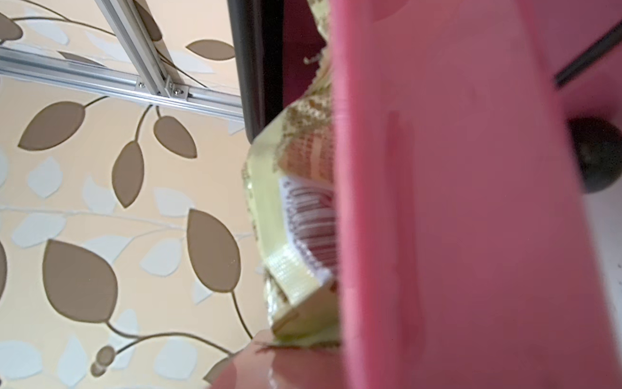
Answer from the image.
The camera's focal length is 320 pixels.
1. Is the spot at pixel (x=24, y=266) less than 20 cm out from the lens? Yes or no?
No
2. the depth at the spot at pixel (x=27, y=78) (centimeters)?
59.9 cm, roughly.
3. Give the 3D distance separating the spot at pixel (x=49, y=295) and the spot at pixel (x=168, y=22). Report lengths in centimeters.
~43.1 cm
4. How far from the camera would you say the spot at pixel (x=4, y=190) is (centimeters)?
Close to 55.2 cm.
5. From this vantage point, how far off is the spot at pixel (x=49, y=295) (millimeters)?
518 mm, roughly.
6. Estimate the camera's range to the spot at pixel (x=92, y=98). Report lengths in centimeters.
Around 60.9 cm.
